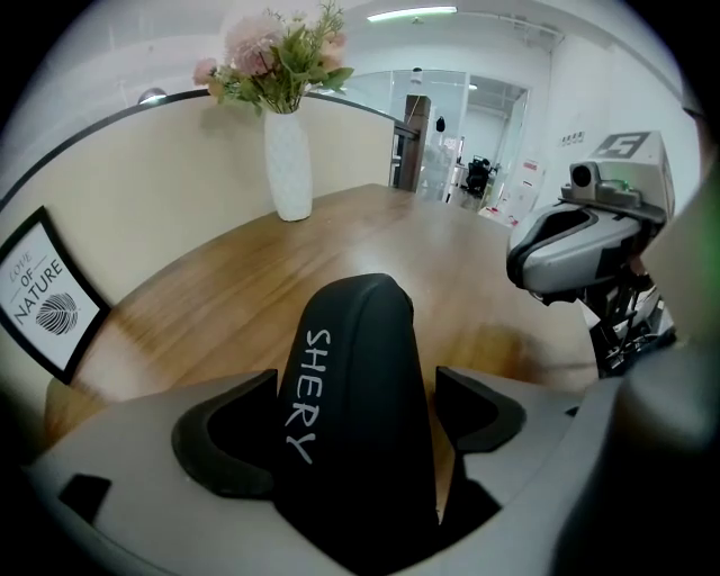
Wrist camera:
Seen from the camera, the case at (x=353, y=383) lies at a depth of 3.1in.
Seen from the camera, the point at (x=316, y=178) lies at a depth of 14.8in.
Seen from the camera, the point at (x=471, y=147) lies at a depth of 103.0in.
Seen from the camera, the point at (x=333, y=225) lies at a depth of 10.9in.
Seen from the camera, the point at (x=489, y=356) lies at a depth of 4.7in.
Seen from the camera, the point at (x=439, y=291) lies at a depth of 6.9in.
